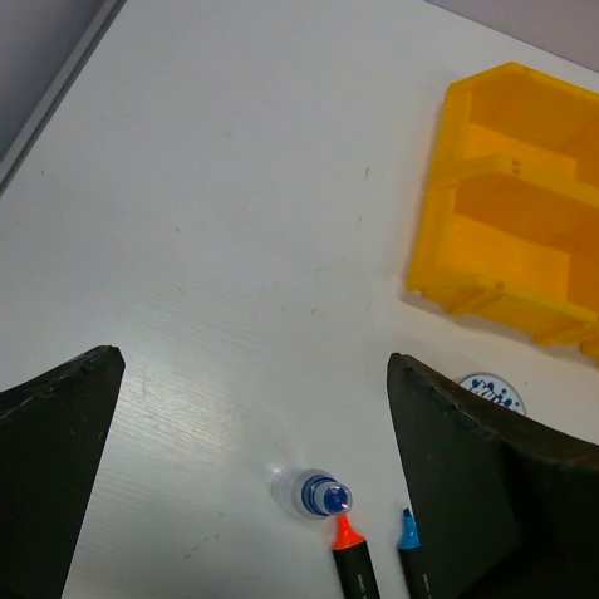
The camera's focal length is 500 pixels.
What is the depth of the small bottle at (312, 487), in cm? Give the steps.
Real size: about 2.9 cm
Edge pixels: (312, 469), (312, 519)
Size in pixels = 519 - 469 = 50 px
Distance from the camera = focal length * real size / size in pixels = 500 * 2.9 / 50 = 29.0 cm
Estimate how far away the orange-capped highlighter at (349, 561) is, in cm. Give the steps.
Real size: about 2.7 cm
Edge pixels: (335, 565), (369, 556)
Size in pixels = sqrt((369 - 335)^2 + (565 - 556)^2) = 35 px
Distance from the camera = focal length * real size / size in pixels = 500 * 2.7 / 35 = 38.6 cm
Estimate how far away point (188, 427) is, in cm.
39.0
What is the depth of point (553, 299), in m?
0.401
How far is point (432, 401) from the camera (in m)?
0.108
